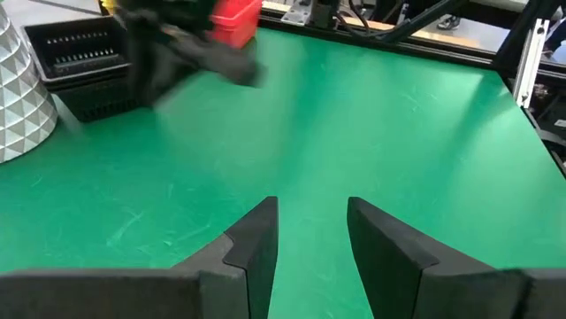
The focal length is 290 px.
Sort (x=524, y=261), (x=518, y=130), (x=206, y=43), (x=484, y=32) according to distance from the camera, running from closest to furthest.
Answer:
(x=206, y=43) → (x=524, y=261) → (x=518, y=130) → (x=484, y=32)

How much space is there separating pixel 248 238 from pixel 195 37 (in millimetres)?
208

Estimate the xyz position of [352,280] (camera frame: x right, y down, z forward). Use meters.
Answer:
(0.055, 0.096, 0.233)

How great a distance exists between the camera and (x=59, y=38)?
1.243ft

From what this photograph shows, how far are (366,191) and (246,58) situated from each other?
0.18 meters

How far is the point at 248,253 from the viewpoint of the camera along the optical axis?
6.4cm

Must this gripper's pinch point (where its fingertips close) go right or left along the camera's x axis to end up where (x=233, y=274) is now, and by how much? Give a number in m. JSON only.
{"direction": "left", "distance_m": 0.020}

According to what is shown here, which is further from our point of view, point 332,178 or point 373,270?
point 332,178

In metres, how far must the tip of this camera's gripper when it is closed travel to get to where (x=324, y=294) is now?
0.14

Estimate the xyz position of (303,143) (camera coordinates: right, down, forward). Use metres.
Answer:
(0.022, -0.023, 0.349)

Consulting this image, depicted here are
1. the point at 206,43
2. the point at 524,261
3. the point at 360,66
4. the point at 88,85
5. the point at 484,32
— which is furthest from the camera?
the point at 484,32

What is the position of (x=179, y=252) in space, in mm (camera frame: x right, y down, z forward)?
(-88, 75, 236)

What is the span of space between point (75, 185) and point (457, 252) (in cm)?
32.0

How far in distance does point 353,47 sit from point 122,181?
480 millimetres

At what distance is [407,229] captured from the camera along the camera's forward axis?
0.251 ft

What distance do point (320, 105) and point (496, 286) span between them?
0.39m

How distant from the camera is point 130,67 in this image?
0.877 feet

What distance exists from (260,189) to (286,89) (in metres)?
0.20

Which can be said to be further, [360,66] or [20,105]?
[360,66]

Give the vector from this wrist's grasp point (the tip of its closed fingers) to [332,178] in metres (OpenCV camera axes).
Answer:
(0.042, -0.002, 0.202)

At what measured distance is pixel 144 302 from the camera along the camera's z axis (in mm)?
36

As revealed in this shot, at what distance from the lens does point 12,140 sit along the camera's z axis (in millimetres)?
283

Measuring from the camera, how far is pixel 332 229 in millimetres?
266

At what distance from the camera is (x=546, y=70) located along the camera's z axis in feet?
1.83

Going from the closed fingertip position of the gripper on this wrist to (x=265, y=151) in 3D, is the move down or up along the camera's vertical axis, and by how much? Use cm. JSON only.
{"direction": "up", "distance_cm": 3.2}

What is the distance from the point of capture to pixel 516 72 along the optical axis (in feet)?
1.73

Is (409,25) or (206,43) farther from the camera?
(409,25)
